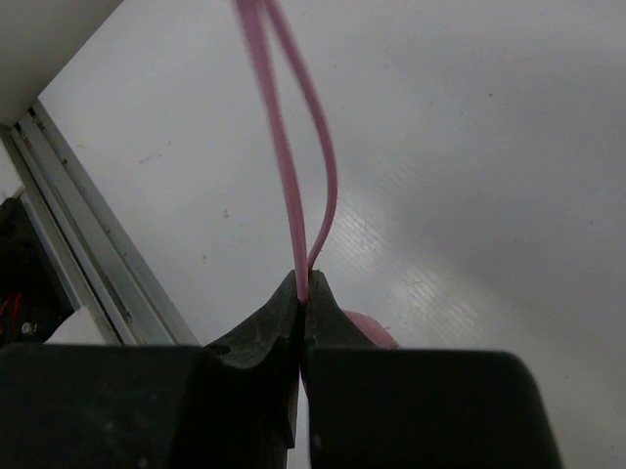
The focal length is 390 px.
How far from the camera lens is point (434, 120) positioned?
0.28 m

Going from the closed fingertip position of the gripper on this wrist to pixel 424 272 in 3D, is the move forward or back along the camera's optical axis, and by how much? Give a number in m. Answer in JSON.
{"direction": "forward", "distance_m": 0.099}

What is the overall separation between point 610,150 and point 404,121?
0.435ft

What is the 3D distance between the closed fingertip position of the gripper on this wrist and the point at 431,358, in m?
0.12

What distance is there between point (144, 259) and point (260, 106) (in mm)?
174

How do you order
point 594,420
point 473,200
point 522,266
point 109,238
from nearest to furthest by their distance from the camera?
point 594,420
point 522,266
point 473,200
point 109,238

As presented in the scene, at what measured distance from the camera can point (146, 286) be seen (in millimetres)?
335

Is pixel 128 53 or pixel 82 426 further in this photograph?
pixel 128 53

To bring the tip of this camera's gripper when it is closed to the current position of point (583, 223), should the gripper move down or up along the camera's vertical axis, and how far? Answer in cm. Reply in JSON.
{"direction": "up", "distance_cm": 2.4}

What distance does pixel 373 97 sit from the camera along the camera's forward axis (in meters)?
0.31

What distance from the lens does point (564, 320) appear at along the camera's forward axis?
0.21 metres

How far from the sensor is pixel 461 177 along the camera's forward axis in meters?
0.26

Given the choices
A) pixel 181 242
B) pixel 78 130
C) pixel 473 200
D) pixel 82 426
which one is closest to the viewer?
pixel 82 426

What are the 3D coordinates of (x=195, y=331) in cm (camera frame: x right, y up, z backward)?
(-9.9, -7.8, -29.9)

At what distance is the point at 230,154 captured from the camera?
1.137ft

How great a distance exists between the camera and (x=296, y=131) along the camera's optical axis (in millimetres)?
327

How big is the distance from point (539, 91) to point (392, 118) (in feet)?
0.33

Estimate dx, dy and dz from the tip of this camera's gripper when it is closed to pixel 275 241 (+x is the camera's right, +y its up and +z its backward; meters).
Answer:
(-0.030, 0.011, -0.149)

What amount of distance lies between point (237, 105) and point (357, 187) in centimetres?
15.9

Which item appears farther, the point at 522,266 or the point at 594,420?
the point at 522,266

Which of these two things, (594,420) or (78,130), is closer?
(594,420)

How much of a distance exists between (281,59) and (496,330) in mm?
298

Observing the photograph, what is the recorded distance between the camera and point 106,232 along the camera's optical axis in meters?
0.38

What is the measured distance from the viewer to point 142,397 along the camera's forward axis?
31mm

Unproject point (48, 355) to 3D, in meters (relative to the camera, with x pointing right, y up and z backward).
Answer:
(-0.024, -0.011, -0.034)

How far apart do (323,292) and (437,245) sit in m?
0.15

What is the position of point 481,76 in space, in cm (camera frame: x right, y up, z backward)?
(11.7, 11.4, -27.9)
